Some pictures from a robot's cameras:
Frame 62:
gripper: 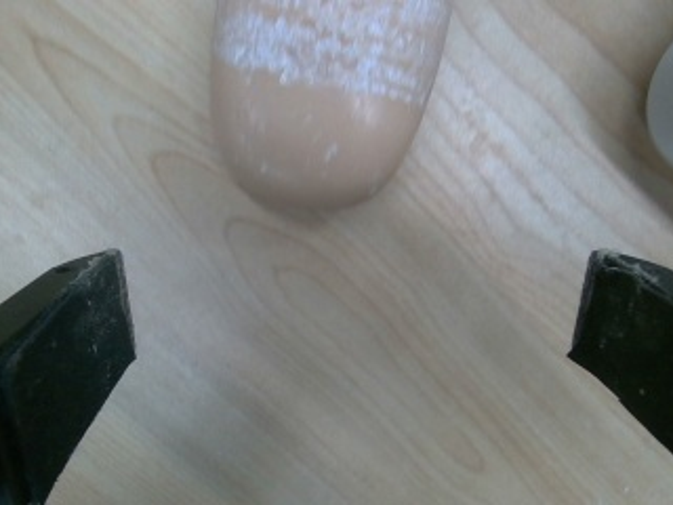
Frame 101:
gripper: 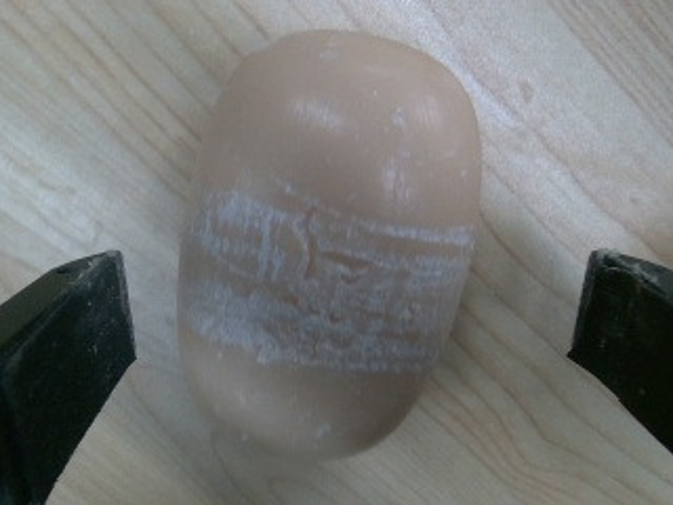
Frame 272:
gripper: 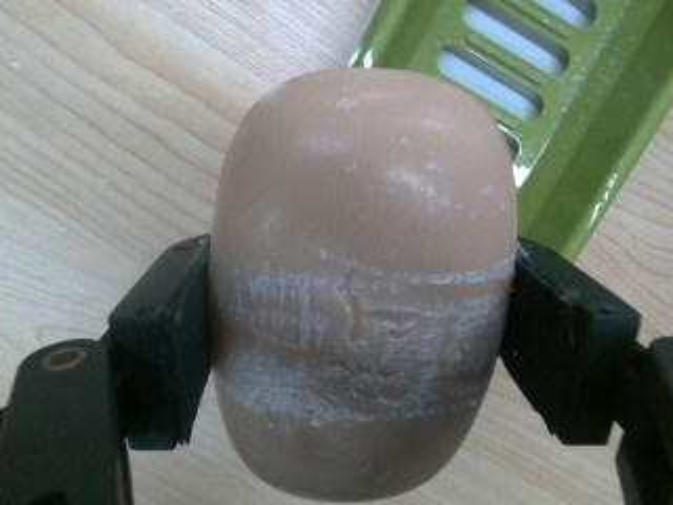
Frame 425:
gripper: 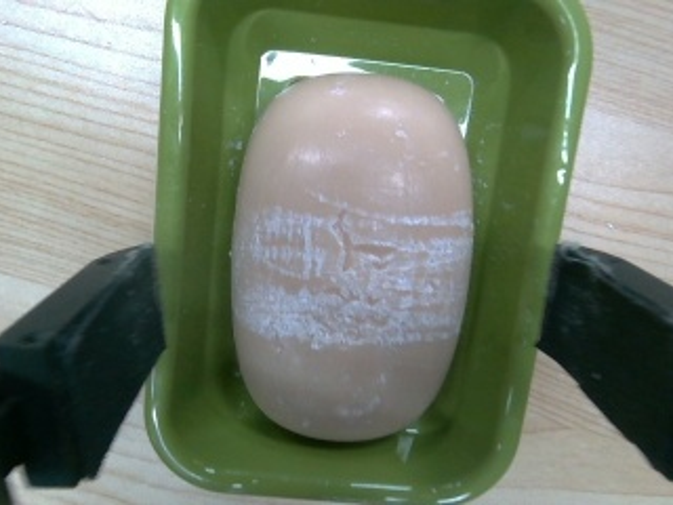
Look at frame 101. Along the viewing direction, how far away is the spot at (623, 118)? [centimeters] About 10.0 centimetres
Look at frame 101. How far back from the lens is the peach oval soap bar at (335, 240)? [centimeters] About 7.3 centimetres
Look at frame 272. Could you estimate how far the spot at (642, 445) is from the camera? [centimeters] About 6.5 centimetres
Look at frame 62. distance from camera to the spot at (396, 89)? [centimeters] About 10.8 centimetres
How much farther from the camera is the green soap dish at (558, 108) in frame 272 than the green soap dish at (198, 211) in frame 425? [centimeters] 7.0 centimetres
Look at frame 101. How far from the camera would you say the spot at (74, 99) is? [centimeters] About 10.1 centimetres
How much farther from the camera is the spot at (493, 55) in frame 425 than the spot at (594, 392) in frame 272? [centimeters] 3.4 centimetres
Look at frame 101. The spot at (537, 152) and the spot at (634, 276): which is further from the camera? The spot at (537, 152)
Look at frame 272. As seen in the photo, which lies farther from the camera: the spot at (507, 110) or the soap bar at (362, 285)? The spot at (507, 110)
